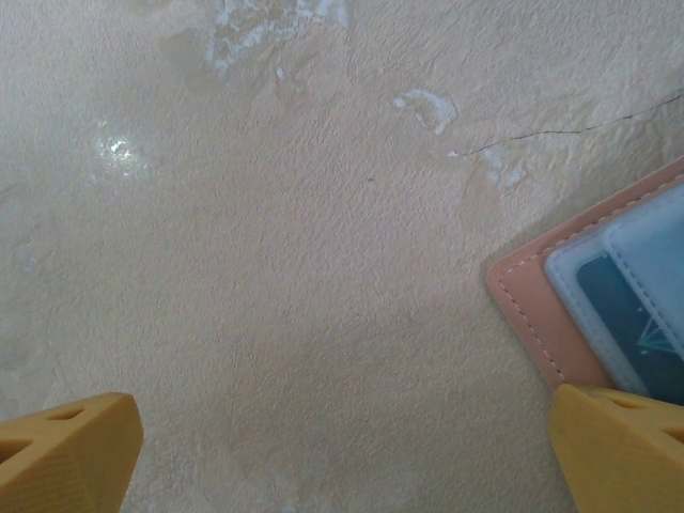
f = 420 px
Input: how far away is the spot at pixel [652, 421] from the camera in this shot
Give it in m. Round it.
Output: About 0.07 m
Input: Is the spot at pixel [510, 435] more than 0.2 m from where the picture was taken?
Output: No
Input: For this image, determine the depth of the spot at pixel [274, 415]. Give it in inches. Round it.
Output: About 4 in
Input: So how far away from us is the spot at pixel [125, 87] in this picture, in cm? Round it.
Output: About 12 cm
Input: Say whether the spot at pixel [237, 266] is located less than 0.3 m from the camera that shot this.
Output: Yes
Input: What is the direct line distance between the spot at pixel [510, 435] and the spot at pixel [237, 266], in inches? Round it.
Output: About 3 in
